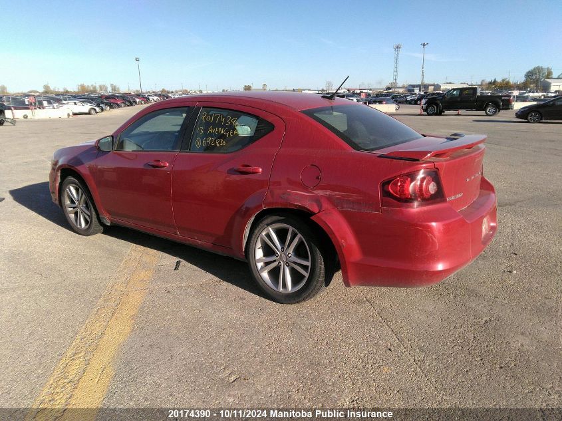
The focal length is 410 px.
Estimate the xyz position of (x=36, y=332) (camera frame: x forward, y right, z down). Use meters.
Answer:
(2.93, -1.74, 0.87)

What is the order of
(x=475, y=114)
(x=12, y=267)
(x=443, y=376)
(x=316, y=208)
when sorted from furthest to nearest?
(x=475, y=114) > (x=12, y=267) > (x=316, y=208) > (x=443, y=376)

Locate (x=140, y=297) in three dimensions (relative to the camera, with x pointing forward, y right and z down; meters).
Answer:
(3.42, -1.17, 0.72)

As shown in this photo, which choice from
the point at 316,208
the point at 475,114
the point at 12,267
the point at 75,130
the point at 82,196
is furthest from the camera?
the point at 475,114

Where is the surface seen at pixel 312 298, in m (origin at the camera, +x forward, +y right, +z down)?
(3.28, 0.25, 0.70)

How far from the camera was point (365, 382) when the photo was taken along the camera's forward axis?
2400mm

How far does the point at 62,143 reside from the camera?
47.6ft

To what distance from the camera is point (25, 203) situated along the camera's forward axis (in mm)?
6457

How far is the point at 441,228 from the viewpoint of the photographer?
2615 millimetres

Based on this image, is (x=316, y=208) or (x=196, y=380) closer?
(x=196, y=380)

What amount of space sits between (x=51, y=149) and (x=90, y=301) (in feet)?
37.5

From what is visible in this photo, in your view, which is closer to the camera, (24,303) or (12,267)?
(24,303)

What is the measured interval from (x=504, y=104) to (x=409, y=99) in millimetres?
32876

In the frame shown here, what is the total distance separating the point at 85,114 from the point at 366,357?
142 feet

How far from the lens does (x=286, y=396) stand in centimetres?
230

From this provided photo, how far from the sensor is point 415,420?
2111 mm

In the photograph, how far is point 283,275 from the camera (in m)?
3.24

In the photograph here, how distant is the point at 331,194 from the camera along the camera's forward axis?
9.32ft

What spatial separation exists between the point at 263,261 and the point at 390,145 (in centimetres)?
133

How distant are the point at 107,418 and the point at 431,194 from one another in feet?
7.52

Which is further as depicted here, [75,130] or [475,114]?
[475,114]

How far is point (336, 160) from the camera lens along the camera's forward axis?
9.41 ft

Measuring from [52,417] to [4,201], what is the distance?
555cm
